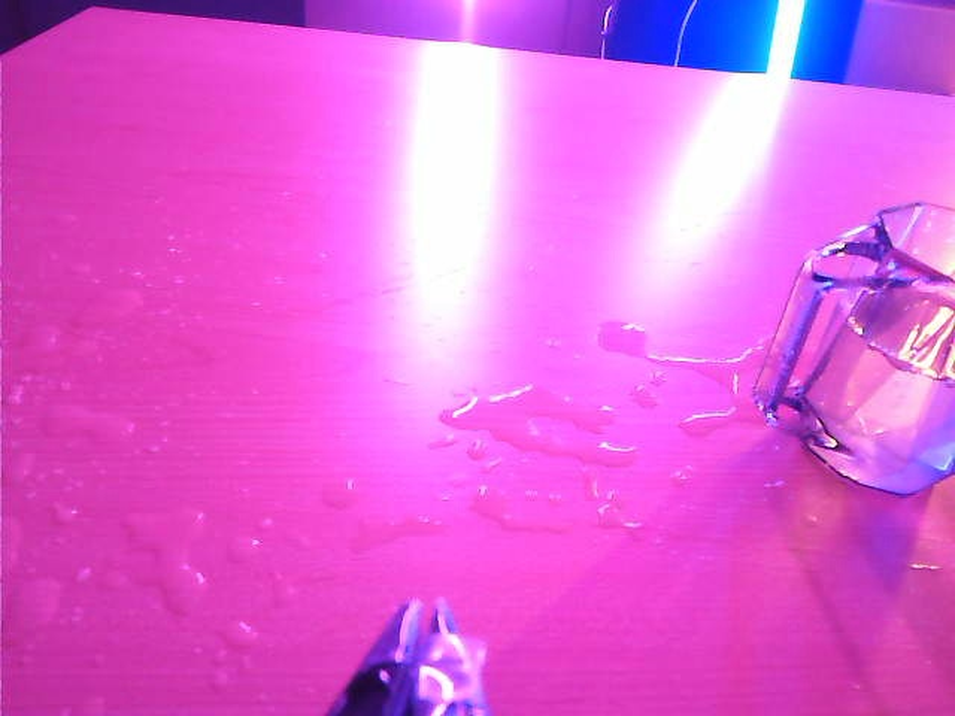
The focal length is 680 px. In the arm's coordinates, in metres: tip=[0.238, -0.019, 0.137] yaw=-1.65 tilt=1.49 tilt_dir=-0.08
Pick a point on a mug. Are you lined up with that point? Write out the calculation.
Mug: pixel (857, 376)
Going straight down, the gripper lands: below the picture
Error right in the picture: about 0.159 m
Error up in the picture: about 0.167 m
Picture right, in the arm's axes = (cos(yaw), sin(yaw)) = (cos(-1.65), sin(-1.65)) = (-0.079, -0.997)
Picture up, in the arm's axes = (-sin(yaw), cos(yaw)) = (0.997, -0.079)
Move = error right * picture right + error up * picture up = 0.159 * (-0.079, -0.997) + 0.167 * (0.997, -0.079) = (0.154, -0.172) m
Goal = tip + move = (0.238, -0.019) + (0.154, -0.172) = (0.392, -0.191) m
Length of the move = sqrt(0.154^2 + (-0.172)^2) = 0.231 m
Lined up (within 0.02 m)? 0.231 >= 0.02, so no
